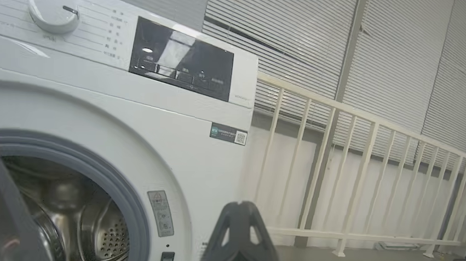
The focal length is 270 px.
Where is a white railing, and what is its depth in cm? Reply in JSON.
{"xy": [419, 211], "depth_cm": 168.5}
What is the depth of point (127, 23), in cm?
35.2
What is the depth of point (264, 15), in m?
1.21
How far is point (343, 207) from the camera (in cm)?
149.1
